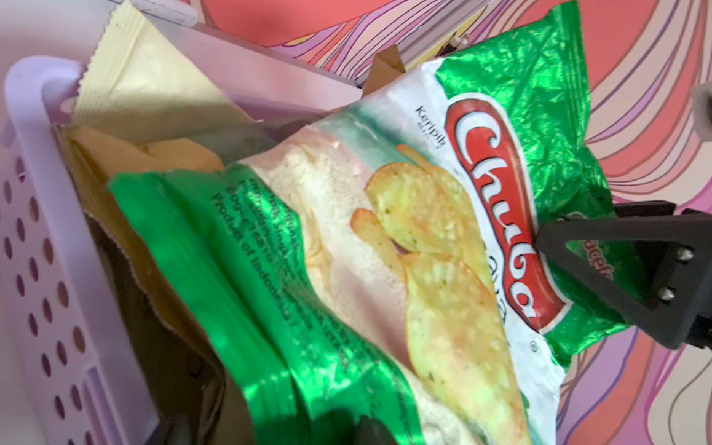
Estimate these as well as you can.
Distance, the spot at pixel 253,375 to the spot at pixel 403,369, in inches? 1.8 inches
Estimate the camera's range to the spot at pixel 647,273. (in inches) 10.9 inches
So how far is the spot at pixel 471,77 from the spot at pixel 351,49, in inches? 19.9 inches
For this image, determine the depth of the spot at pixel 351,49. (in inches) 26.5 inches
